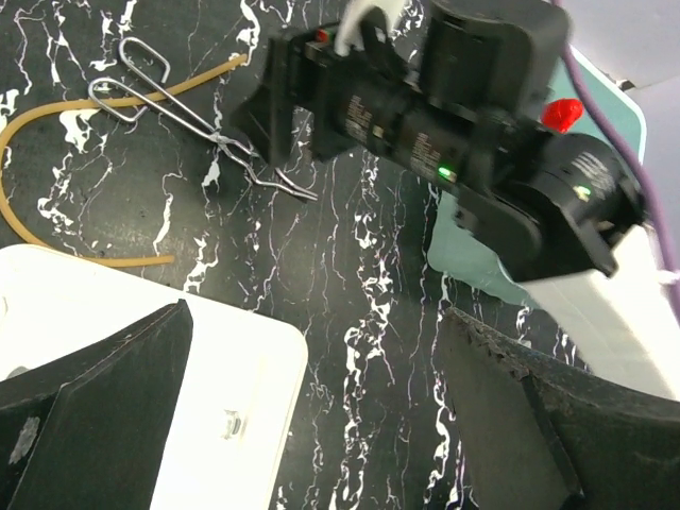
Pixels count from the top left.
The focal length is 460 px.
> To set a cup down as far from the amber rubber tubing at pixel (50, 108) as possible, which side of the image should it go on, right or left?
Right.
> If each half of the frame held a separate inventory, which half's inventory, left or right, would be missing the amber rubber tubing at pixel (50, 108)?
Right.
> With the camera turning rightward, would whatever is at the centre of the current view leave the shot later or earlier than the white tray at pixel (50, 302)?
Later.
